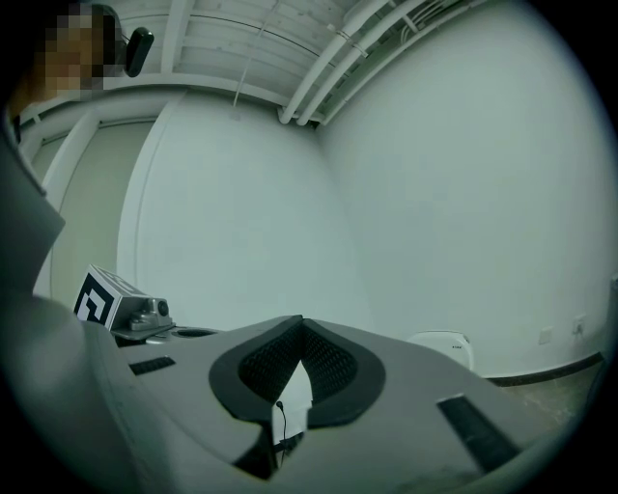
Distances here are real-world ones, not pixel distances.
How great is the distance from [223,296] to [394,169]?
1213mm

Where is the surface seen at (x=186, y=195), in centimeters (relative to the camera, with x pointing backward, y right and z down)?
(-55.8, -58.3, -24.6)

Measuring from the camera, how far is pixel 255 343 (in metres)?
0.065

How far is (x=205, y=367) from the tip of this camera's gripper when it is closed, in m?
0.075

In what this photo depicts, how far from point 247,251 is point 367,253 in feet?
2.759

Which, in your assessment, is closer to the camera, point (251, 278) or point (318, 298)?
point (251, 278)

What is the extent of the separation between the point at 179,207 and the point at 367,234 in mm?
1164

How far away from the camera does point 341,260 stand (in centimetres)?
101.8

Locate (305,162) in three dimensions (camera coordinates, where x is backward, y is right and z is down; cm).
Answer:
(-108.8, -2.4, -68.4)

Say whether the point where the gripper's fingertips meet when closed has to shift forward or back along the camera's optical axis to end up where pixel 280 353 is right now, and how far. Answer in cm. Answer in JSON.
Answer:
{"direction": "back", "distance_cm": 3.2}

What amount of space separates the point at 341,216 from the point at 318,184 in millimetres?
315

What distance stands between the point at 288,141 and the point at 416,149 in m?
0.954

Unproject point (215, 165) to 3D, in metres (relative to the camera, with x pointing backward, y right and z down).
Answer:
(-0.669, -0.516, -0.453)

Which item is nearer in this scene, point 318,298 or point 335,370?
point 335,370

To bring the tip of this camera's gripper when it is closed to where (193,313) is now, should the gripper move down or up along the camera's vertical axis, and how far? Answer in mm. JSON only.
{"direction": "down", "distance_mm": 219}

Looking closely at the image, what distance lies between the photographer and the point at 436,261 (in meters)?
0.683

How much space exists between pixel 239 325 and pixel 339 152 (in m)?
1.437

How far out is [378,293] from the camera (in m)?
1.013

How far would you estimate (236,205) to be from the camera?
694 mm

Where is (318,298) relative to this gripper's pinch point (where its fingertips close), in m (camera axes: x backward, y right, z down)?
(-0.727, 0.064, 0.256)

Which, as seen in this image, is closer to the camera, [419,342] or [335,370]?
[335,370]

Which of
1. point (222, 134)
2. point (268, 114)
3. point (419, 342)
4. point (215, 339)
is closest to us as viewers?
point (215, 339)

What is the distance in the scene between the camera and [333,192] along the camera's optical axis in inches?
46.56

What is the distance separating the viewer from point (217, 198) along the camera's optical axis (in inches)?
25.39

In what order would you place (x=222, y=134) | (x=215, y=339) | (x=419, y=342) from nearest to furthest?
(x=215, y=339), (x=419, y=342), (x=222, y=134)

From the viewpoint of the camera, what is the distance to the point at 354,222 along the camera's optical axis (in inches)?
44.27

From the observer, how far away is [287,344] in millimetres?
82
